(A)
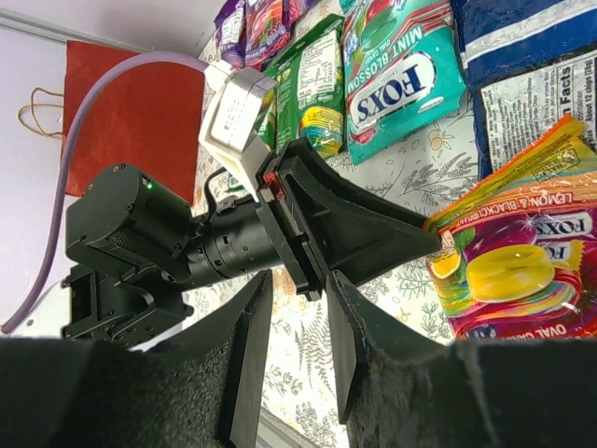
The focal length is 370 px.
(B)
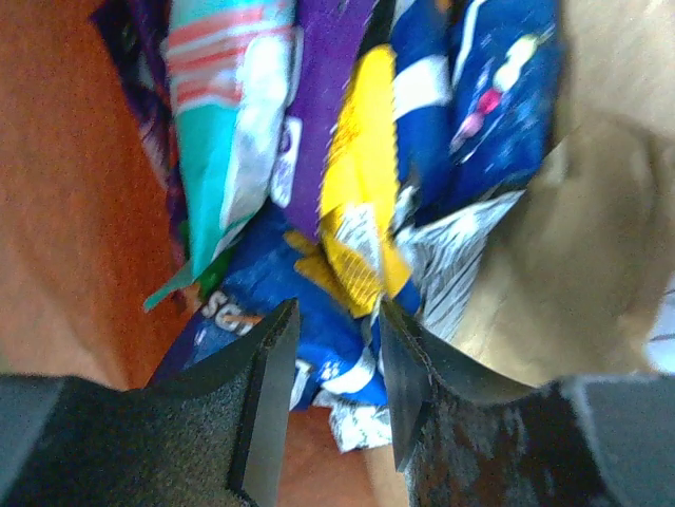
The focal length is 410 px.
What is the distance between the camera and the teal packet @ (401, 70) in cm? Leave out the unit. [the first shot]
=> 29.2
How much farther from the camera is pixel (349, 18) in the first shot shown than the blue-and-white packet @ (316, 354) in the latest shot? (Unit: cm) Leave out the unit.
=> 18.5
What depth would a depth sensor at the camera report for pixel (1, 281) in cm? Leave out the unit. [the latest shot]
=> 11.8
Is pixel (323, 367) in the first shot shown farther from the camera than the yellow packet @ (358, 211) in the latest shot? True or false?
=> true
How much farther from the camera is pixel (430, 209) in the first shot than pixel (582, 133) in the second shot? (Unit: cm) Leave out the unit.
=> 18.4
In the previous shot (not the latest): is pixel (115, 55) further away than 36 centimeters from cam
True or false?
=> true
